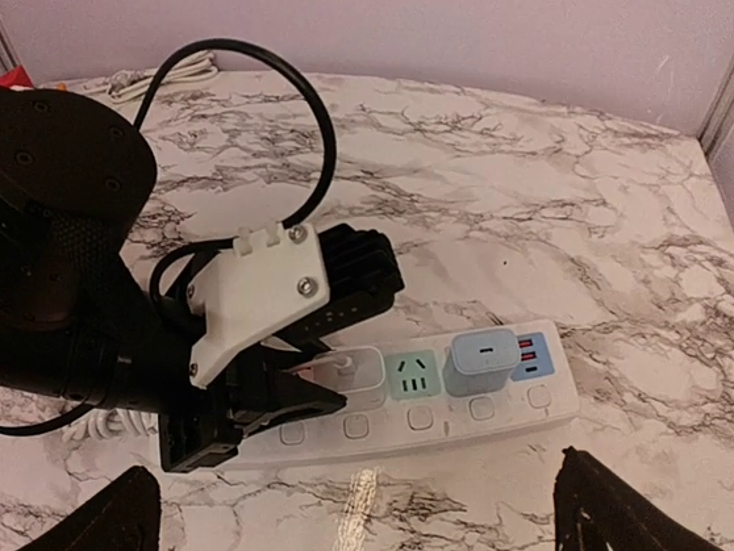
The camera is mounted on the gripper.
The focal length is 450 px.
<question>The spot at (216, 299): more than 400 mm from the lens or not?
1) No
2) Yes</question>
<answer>1) No</answer>
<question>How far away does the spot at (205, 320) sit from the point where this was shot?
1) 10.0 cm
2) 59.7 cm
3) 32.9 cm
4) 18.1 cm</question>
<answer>4) 18.1 cm</answer>
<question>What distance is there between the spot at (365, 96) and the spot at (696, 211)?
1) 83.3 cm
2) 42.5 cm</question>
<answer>2) 42.5 cm</answer>
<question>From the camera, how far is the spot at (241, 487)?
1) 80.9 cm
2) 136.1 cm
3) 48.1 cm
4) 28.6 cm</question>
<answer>4) 28.6 cm</answer>
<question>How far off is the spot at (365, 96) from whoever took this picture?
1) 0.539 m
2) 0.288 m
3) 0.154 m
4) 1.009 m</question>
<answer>1) 0.539 m</answer>
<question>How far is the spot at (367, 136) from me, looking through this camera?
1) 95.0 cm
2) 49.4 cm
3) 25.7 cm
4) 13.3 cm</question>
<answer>2) 49.4 cm</answer>
